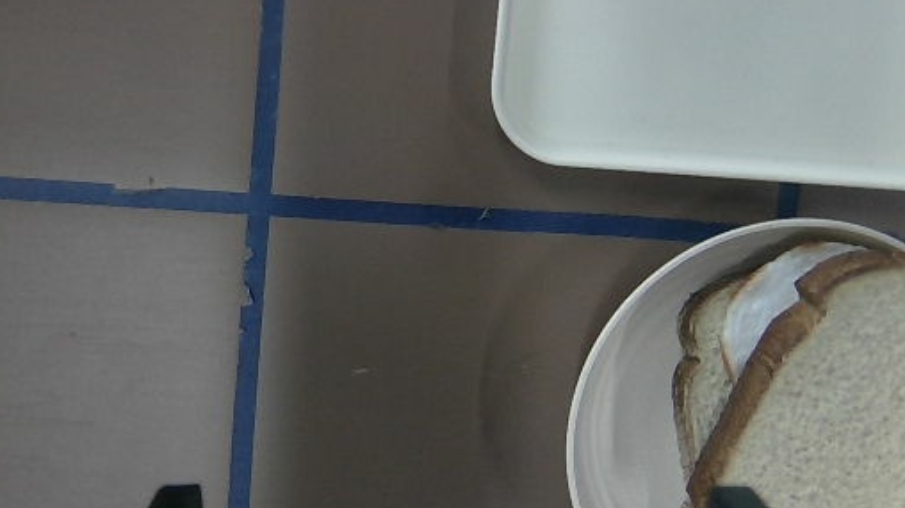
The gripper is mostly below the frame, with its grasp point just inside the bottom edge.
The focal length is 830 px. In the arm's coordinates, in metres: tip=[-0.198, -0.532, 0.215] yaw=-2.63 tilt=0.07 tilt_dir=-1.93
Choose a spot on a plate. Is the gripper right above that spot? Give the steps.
Plate: at (622, 441)
Spot straight below the gripper: (389, 305)
Error right in the image ≈ 0.106 m
Error up in the image ≈ -0.065 m
Image right, in the arm's axes = (cos(yaw), sin(yaw)) = (cos(-2.63), sin(-2.63)) = (-0.872, -0.490)
Image up, in the arm's axes = (-sin(yaw), cos(yaw)) = (0.490, -0.872)
Move = error right × image right + error up × image up = 0.106 × (-0.872, -0.490) + (-0.065) × (0.490, -0.872) = (-0.124, 0.005) m
Target = tip + move = (-0.198, -0.532) + (-0.124, 0.005) = (-0.322, -0.527) m
Distance to move = √((-0.124)² + 0.005²) = 0.124 m
Lined up (within 0.02 m)? 0.124 ≥ 0.02, so no
